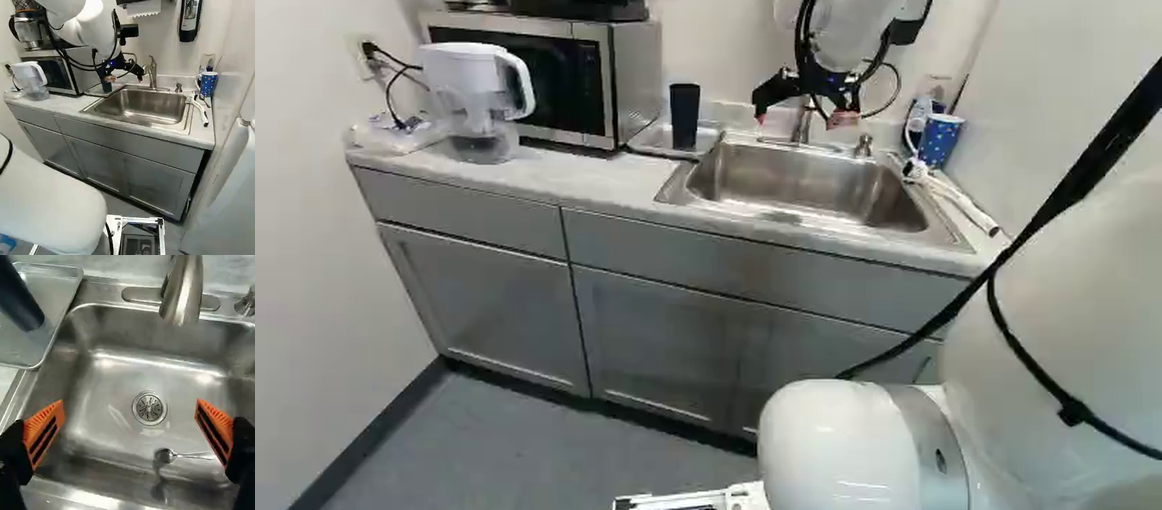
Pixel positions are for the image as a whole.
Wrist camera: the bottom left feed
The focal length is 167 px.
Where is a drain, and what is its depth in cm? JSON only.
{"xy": [149, 408], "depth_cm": 54.7}
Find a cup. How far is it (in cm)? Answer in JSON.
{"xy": [3, 289], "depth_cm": 30.6}
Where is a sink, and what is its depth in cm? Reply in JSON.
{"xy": [107, 379], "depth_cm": 58.2}
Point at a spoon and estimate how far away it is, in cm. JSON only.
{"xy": [165, 455], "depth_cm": 48.7}
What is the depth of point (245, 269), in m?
0.424
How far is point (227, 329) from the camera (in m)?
0.441
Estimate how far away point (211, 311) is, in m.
0.430
